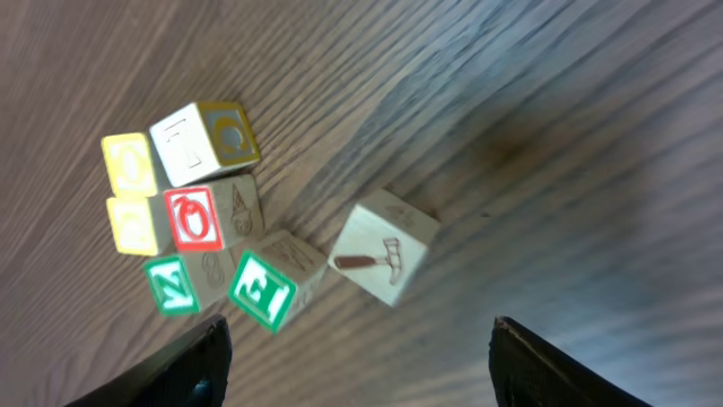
Operator: If paper is unrolled rightward across the image from beyond both, which of the pale block seen at (377, 254) or the yellow block seen at (127, 148) vanishes under it second?
(A) the pale block
(B) the yellow block
Robot: (A)
Operator: If the arm must stay on the far side of the pale block seen at (377, 254) from the yellow block seen at (127, 148), which side of the pale block seen at (377, 254) should it be on, left or right?
(A) left
(B) right
Robot: (B)
